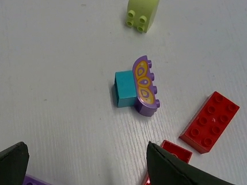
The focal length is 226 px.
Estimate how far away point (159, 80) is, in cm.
27.7
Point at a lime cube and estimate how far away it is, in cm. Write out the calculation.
Pixel: (143, 5)
Opposite edges: (127, 4), (155, 13)
Apparent size = √((155 − 127)² + (13 − 4)²) = 29 px
Actual size ≈ 3.5 cm
Distance = focal length × actual size ÷ apparent size = 226 × 3.5 ÷ 29 = 27.3 cm
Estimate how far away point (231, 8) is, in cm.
29.6
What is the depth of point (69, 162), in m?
0.259
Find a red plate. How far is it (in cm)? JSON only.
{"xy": [177, 150], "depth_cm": 23.5}
